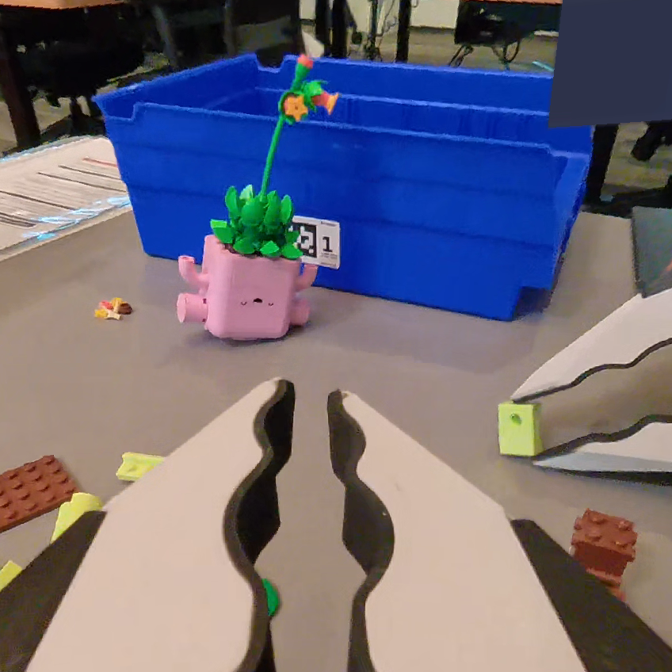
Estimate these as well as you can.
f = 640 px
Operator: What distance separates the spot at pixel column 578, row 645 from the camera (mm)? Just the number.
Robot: 71
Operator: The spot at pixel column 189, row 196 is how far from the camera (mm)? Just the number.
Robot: 440
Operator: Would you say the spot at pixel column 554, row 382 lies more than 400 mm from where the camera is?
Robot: no
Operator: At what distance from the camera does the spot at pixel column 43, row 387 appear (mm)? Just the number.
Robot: 330
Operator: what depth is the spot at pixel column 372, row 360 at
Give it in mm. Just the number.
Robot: 360
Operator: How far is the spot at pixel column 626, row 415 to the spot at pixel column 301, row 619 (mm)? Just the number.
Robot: 199
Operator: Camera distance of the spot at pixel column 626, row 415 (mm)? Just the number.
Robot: 316
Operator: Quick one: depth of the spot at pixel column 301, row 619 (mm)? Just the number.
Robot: 205
